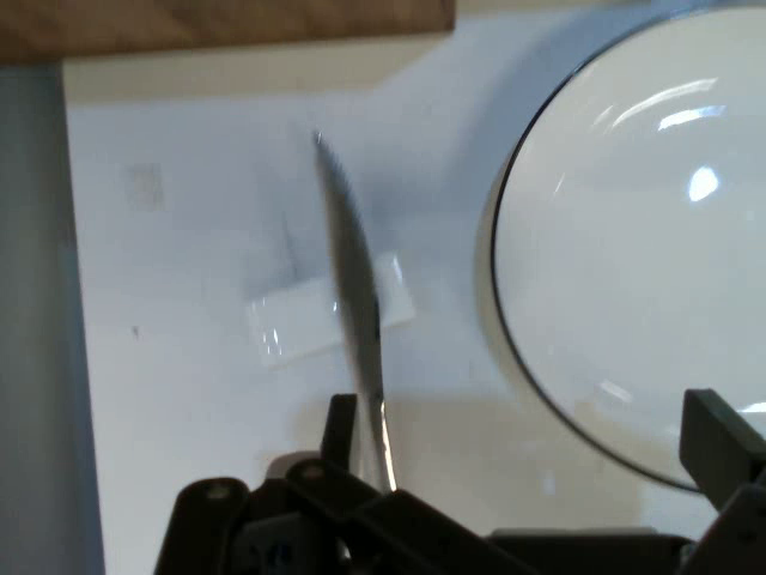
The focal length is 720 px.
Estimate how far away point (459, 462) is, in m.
0.311
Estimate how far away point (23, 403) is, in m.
0.353
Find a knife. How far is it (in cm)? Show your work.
Pixel: (350, 254)
Edge pixels: (340, 313), (378, 307)
Apparent size = sqrt((378 - 340)^2 + (313 - 307)^2) = 38 px
Physical size ≈ 1.7 cm
Depth = focal length * physical size / apparent size = 720 * 1.7 / 38 = 32.2 cm
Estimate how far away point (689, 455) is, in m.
0.167
